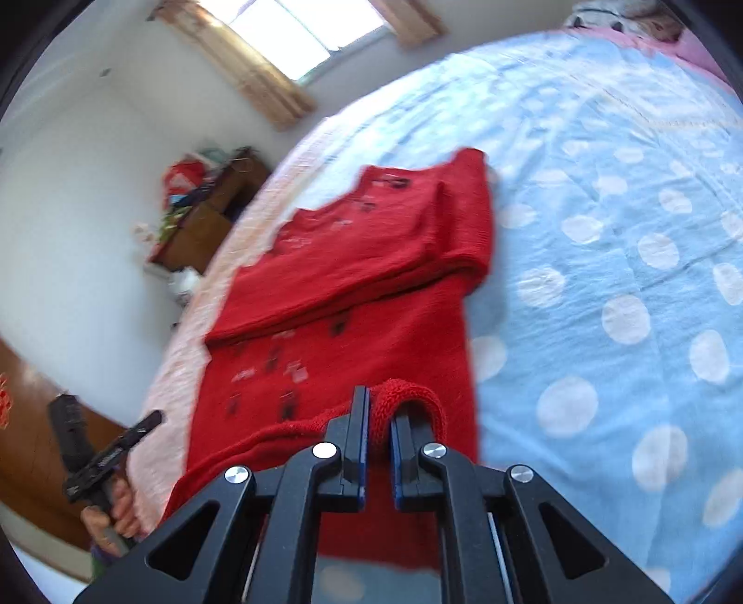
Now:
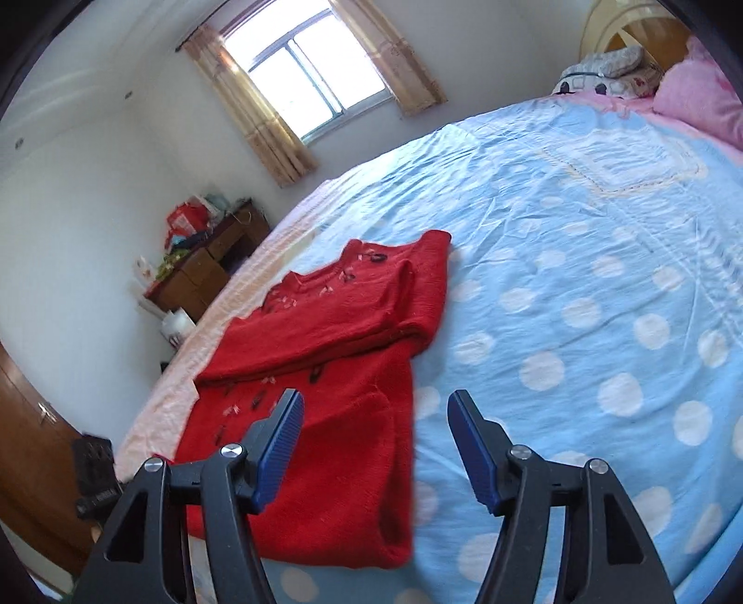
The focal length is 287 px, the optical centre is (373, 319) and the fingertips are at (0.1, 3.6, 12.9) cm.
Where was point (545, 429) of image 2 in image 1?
[636, 394]
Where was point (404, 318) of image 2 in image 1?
[448, 248]
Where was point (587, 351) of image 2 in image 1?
[672, 297]
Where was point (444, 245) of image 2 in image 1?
[481, 164]
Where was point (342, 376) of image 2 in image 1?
[374, 325]
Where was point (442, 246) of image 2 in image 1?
[479, 165]
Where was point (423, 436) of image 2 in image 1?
[488, 404]
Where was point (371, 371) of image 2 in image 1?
[413, 317]
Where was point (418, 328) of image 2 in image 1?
[470, 260]
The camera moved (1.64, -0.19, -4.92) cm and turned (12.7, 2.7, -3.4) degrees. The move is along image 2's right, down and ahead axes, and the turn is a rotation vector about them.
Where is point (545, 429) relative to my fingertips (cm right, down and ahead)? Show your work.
Same point in image 1: (636, 394)
Lens distortion: too large to triangulate
Estimated depth: about 12.6 cm
Right of the camera: about 9.2 cm
Down from the camera: about 5.9 cm
From the fingertips = (right, down, depth) - fingertips = (9.2, 5.9, 12.6) - (0.1, 3.6, 12.9) = (9.1, 2.3, -0.3) cm
Between the fingers? no
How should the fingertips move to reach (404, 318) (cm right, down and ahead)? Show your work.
Same point in image 1: (448, 248)
Lens distortion: too large to triangulate
Estimated depth: about 23.1 cm
Right of the camera = (x - centre x) * depth / focal length = (404 - 373) * 23.1 / 287 = 2.5 cm
Down from the camera = (y - centre y) * depth / focal length = (318 - 319) * 23.1 / 287 = -0.1 cm
From the fingertips = (right, down, depth) - fingertips = (2.5, -0.1, 23.1) - (0.1, 3.6, 12.9) = (2.4, -3.7, 10.2) cm
Between the fingers? no
